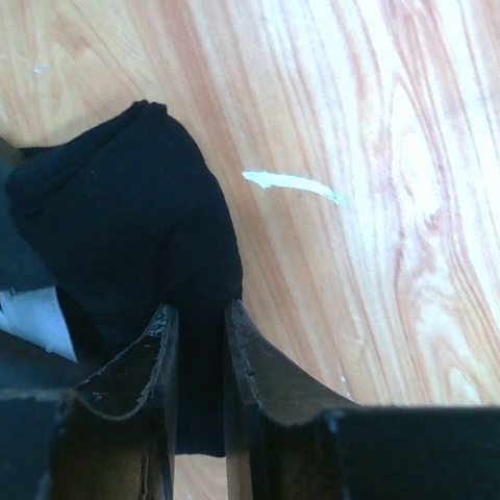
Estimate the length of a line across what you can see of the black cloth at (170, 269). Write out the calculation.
Actual size: about 5.7 cm
Edge pixels: (94, 324), (233, 225)
Size in the image = sqrt((233 - 94)^2 + (324 - 225)^2) = 171 px
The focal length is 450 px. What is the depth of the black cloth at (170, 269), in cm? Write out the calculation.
Depth = focal length * actual size / size in the image = 450 * 5.7 / 171 = 15.0 cm
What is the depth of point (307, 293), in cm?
15.6
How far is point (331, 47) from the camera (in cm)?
13.3
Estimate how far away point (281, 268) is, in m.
0.156
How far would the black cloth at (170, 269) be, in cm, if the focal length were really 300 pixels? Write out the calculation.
Depth = focal length * actual size / size in the image = 300 * 5.7 / 171 = 10.0 cm
